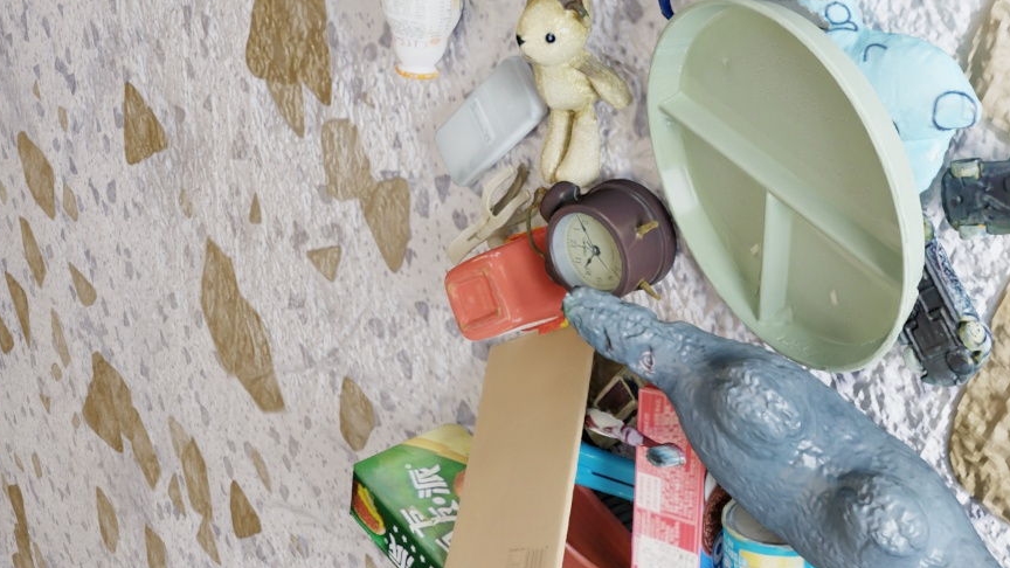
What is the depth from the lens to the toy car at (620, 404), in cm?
80.8
